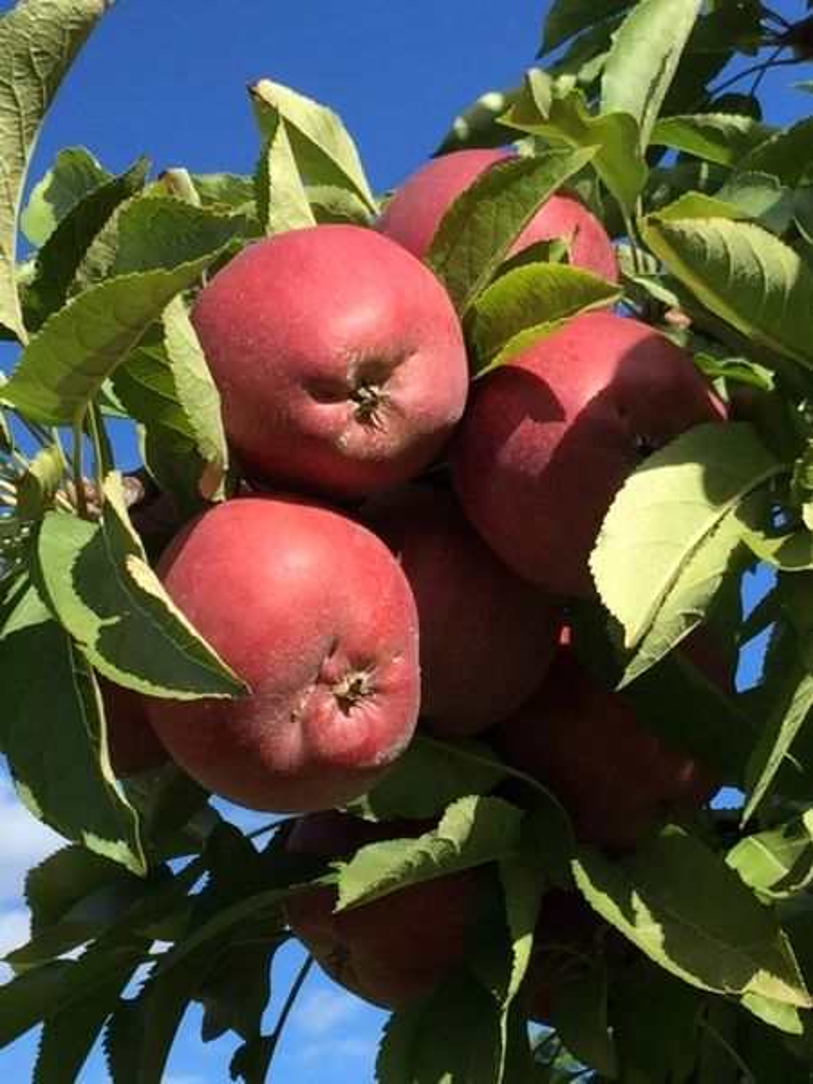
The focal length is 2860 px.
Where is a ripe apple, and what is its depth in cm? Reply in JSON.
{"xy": [291, 653], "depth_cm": 68.2}
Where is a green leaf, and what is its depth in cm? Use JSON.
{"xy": [674, 519], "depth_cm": 70.8}
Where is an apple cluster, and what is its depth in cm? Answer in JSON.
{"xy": [416, 555], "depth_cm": 74.1}
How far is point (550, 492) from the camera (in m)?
0.721
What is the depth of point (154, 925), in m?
0.794
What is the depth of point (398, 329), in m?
0.710
